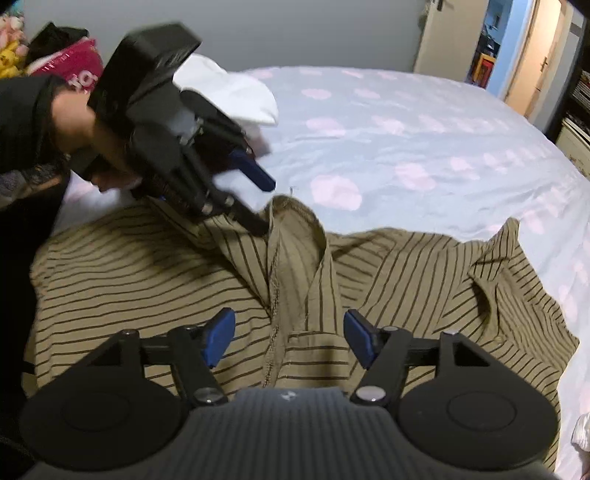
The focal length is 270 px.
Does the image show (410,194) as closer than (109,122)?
No

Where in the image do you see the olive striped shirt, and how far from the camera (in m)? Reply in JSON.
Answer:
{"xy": [406, 281], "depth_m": 0.261}

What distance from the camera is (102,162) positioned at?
0.667 ft

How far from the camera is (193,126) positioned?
8.08 inches

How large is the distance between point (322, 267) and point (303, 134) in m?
0.283

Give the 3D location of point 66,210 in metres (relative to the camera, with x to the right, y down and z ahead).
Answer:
(-0.343, -0.059, 0.316)

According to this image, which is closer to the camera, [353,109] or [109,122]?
[109,122]

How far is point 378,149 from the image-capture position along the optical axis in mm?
431

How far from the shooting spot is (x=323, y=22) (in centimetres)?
119.0

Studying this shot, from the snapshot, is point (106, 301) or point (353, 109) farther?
point (353, 109)

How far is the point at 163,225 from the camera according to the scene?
29.3cm

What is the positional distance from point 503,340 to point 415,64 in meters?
2.052

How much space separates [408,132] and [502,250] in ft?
1.054

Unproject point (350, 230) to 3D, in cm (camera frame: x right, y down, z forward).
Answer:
(7.1, -2.2, 31.8)

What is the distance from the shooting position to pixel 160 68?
148 millimetres

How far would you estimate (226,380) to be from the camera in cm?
19.7

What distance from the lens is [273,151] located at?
1.311 feet

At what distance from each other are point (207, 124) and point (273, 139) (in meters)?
0.213
